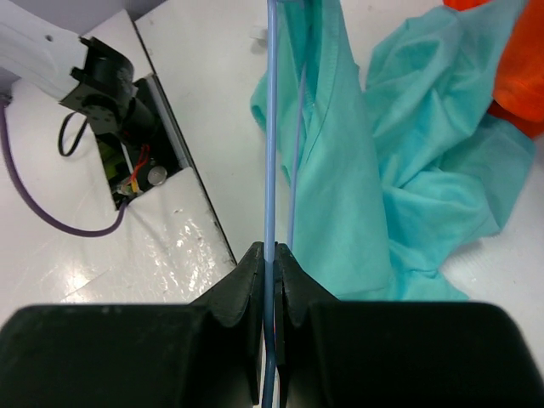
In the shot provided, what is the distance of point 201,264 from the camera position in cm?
42.1

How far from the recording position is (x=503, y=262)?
0.333m

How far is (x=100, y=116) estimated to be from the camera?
0.411 metres

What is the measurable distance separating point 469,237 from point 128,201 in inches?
16.89

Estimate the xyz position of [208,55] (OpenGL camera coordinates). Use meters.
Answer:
(-0.097, 0.237, -0.537)

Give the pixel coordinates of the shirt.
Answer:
(399, 187)

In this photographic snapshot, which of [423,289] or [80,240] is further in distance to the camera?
[80,240]

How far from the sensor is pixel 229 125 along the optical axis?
48.0 centimetres

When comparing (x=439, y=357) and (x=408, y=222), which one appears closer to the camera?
(x=439, y=357)

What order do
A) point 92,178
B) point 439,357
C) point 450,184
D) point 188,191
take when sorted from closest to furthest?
point 439,357 < point 450,184 < point 188,191 < point 92,178

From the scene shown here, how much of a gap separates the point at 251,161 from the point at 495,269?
30.3cm

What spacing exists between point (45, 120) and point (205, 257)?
422mm

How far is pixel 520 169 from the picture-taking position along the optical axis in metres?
0.357

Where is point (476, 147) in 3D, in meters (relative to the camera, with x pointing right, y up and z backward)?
(0.227, 0.060, -0.362)

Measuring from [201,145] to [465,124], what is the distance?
33.0cm

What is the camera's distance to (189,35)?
565 mm

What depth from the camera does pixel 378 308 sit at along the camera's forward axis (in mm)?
33

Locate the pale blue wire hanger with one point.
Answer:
(271, 127)

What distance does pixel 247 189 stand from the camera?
439mm
